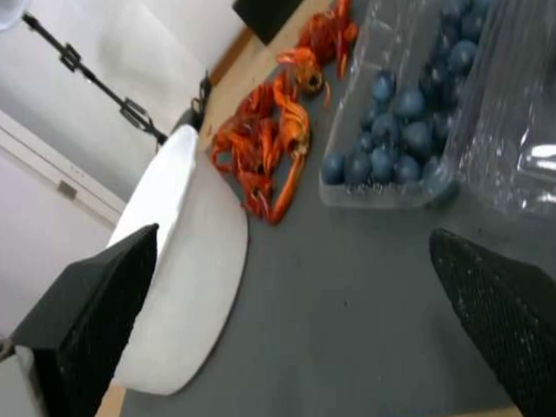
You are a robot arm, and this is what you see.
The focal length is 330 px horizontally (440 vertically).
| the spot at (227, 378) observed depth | 28.0 cm. |
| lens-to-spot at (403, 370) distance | 17.2 cm. |
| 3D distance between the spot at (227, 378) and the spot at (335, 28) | 28.2 cm. |
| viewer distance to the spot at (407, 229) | 20.6 cm. |
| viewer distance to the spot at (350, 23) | 34.4 cm. |
